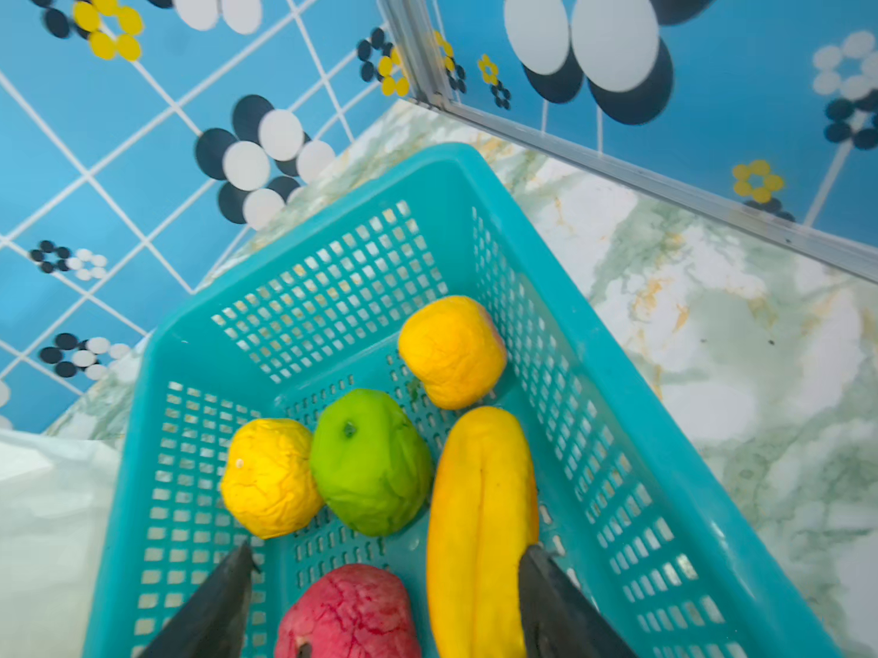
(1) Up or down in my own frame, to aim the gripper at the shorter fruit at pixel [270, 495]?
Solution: down
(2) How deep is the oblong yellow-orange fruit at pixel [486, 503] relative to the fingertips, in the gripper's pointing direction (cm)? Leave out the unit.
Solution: 7.3
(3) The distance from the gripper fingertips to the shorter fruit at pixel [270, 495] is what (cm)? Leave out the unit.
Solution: 15.4
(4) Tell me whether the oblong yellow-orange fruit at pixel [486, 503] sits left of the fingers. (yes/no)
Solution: no
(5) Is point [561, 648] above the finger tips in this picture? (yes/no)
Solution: no
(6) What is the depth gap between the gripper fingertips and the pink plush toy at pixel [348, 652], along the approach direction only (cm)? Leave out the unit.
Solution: 3.4
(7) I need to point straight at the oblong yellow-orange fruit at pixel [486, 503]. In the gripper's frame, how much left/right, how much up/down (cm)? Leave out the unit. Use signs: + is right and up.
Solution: [5.1, -6.1]
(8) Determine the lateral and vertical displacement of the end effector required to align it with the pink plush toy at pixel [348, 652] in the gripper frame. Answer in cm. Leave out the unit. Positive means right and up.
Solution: [-1.3, -10.2]
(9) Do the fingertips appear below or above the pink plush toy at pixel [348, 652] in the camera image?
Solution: above
